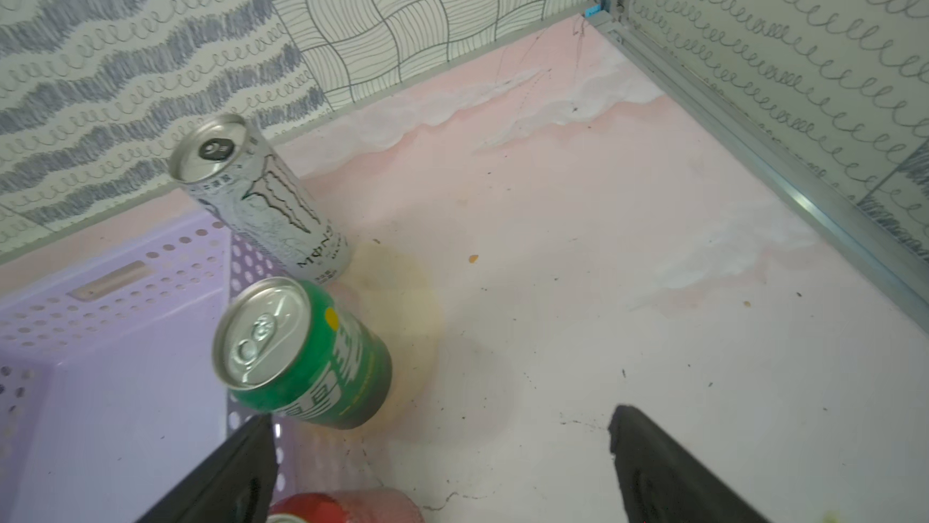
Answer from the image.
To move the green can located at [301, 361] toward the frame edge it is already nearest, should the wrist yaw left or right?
Right
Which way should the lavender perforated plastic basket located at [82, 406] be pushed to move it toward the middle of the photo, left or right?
Right
